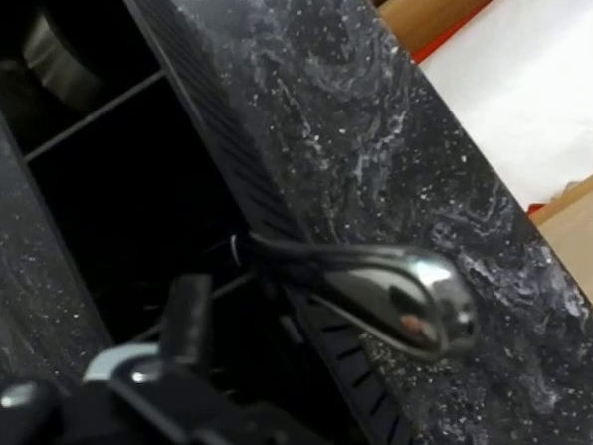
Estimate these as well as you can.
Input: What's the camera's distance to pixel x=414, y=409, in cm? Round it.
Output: 32
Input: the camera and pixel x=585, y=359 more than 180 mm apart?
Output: yes
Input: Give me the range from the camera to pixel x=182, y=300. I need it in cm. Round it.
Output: 14
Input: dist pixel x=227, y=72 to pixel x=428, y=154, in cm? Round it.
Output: 10
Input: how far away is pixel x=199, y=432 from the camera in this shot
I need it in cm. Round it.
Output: 9
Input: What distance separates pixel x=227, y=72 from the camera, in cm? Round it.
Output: 35
